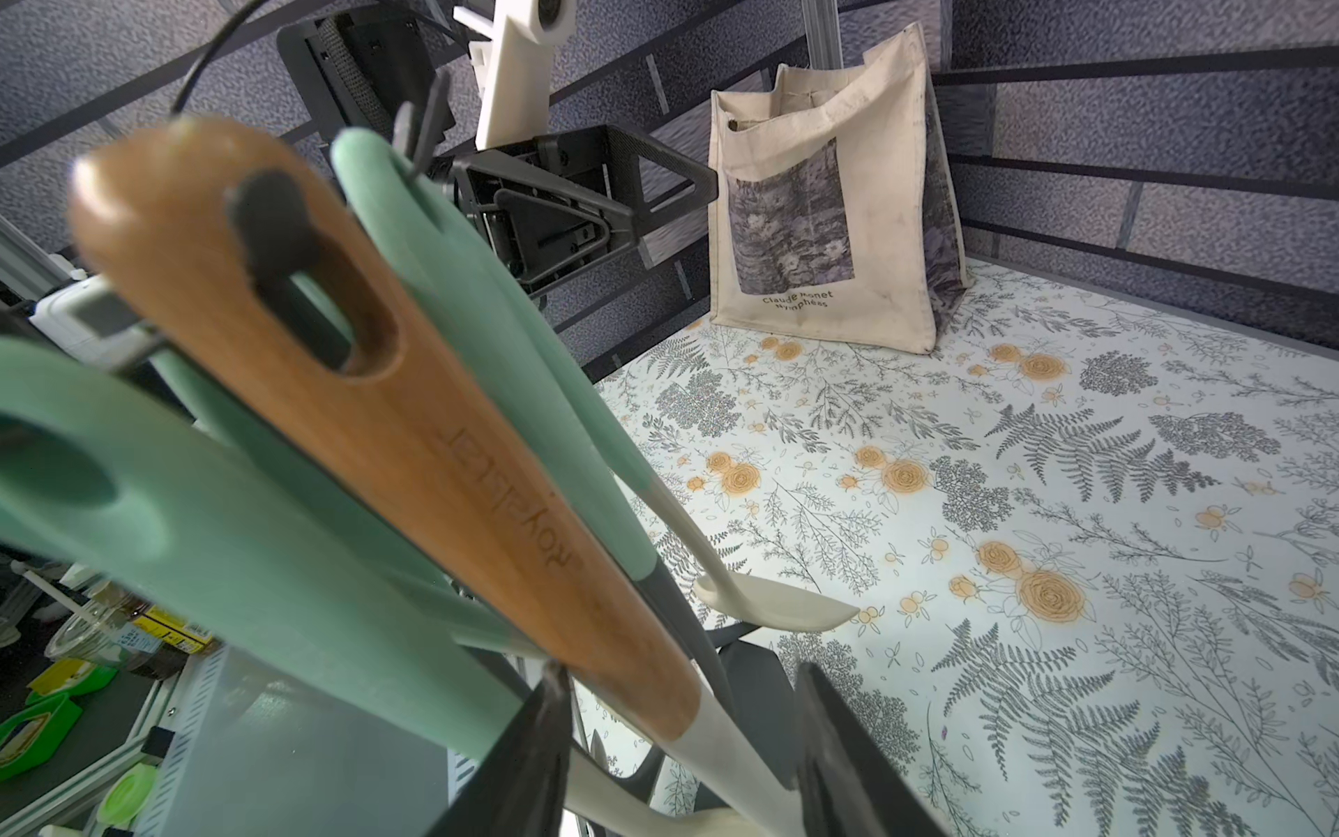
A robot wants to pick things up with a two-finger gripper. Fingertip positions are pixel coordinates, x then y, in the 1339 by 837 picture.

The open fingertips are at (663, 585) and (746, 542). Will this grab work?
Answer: Yes

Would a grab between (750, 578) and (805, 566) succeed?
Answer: No

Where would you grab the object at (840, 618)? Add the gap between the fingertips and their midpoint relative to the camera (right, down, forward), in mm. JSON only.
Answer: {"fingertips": [[669, 542], [748, 526]], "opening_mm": 40, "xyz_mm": [16, 50, 226]}

